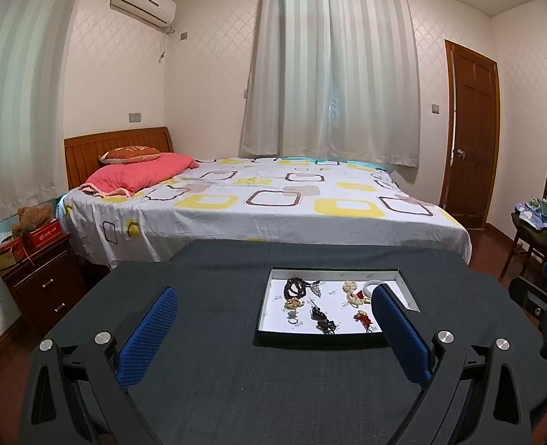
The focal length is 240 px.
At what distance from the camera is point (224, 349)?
14.28 inches

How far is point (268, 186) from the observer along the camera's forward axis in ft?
3.839

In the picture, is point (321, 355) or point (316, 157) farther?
point (316, 157)

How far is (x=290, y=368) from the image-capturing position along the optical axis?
0.330 metres

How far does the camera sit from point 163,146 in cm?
210.9

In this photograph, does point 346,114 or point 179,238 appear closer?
point 179,238

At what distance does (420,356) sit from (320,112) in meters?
2.050

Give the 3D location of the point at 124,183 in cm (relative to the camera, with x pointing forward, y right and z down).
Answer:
(110.7, -82.6, -21.5)

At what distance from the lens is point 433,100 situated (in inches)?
65.13

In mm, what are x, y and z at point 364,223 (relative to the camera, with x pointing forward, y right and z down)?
(743, 301, 4)

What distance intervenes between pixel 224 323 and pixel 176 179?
119.4cm

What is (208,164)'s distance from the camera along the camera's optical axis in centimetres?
194.2

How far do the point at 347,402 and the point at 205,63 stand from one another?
256.4 cm

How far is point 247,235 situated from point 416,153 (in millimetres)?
1875

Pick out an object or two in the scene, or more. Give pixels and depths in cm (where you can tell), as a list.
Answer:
- shallow black tray [313,341]: 36.3 cm
- nightstand [41,277]
- bed [259,204]: 90.5 cm

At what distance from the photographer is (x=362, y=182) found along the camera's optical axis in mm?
1294

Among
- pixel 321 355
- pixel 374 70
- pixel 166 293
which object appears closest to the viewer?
pixel 166 293

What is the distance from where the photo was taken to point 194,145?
7.221ft
